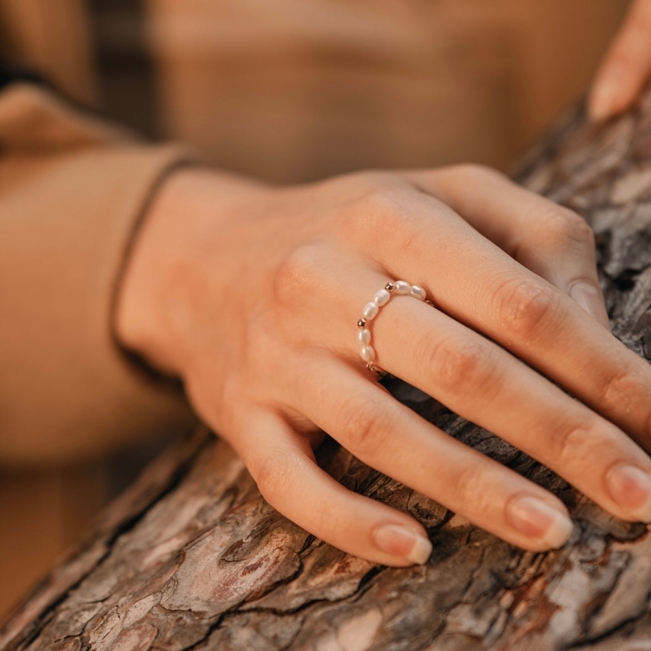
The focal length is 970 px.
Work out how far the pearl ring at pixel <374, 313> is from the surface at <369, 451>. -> 2.8 centimetres
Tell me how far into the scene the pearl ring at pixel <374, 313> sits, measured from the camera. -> 20.0 centimetres
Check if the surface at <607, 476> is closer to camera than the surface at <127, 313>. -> yes
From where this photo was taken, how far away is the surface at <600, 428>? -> 18.0 centimetres
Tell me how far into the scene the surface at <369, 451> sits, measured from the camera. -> 19.3 centimetres
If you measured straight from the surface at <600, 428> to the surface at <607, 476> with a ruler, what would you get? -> 0.9 centimetres
